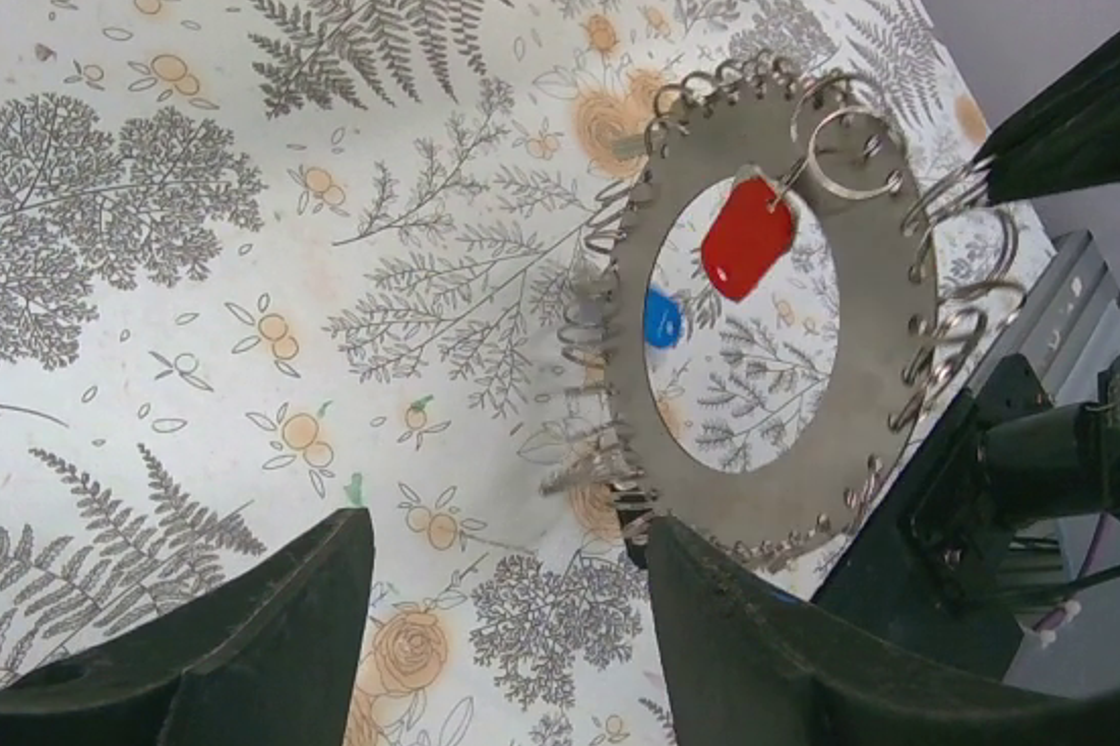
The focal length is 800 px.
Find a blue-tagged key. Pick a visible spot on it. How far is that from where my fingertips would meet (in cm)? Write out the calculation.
Where the fingertips would meet: pixel (507, 531), depth: about 14.9 cm
Blue-tagged key: pixel (663, 324), depth: about 34.8 cm
Forward = object depth - fingertip depth = 34.8 - 14.9 = 19.9 cm
Right of the fingertips: about 6.6 cm
Down from the fingertips: about -6.6 cm
Total distance = sqrt(forward^2 + right^2 + down^2) = sqrt(19.9^2 + 6.6^2 + (-6.6)^2) = 22.0 cm
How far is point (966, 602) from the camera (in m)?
0.441
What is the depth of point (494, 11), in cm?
35.5
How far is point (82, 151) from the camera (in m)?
0.249
